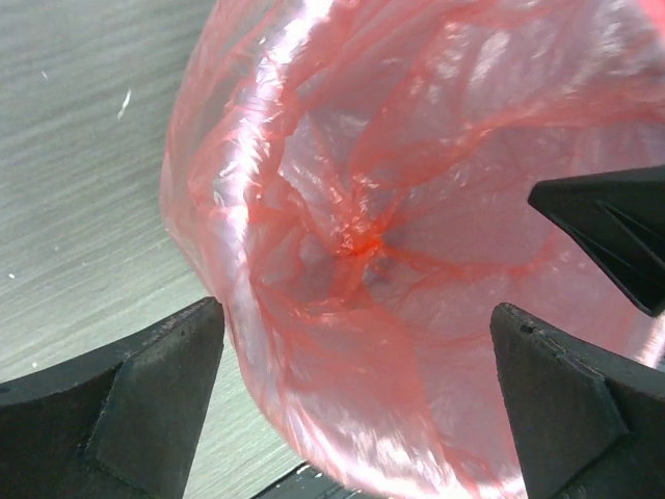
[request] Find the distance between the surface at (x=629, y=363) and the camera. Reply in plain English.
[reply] Depth: 8.5 cm.
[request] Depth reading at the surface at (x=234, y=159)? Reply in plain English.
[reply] The surface at (x=234, y=159) sits about 15.4 cm away.
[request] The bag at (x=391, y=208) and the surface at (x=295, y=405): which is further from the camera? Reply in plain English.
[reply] The bag at (x=391, y=208).
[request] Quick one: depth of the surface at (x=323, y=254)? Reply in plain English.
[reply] It's roughly 37.7 cm from the lens.
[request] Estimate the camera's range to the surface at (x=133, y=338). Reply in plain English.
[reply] Somewhere near 10.9 cm.
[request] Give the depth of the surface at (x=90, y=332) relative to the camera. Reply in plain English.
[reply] Estimated at 38.5 cm.
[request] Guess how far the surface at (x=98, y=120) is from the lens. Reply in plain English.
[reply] Somewhere near 36.9 cm.
